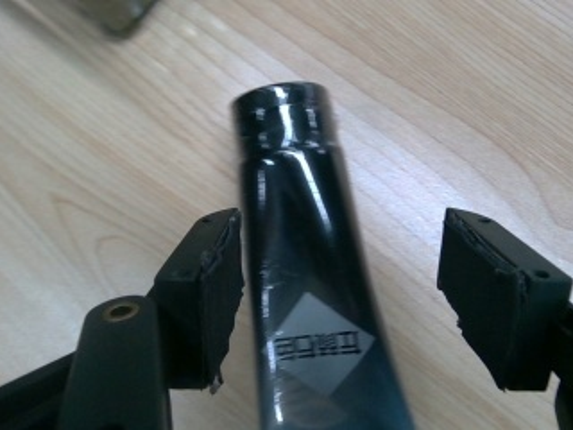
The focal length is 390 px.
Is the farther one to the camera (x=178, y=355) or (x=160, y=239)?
(x=160, y=239)

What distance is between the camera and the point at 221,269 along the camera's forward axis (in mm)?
81

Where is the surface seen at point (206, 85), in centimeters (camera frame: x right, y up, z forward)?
(-3.6, 5.8, 17.7)

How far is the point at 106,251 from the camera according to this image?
0.567ft

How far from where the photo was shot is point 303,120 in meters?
0.136

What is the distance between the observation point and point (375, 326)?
0.133m

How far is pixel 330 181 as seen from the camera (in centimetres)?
13.5

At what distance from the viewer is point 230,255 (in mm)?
88

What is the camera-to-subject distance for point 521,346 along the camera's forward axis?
2.70 inches

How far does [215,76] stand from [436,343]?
5.78 inches

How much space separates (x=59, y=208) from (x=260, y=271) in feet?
0.338

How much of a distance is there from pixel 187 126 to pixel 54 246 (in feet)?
0.259

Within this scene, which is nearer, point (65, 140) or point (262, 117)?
point (262, 117)

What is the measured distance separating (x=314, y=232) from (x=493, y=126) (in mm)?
90

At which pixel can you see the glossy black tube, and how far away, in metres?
(305, 260), 0.134 metres

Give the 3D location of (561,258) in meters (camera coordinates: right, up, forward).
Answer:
(0.108, -0.017, 0.147)

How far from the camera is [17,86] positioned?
0.190 m

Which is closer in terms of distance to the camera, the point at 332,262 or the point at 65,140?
the point at 332,262
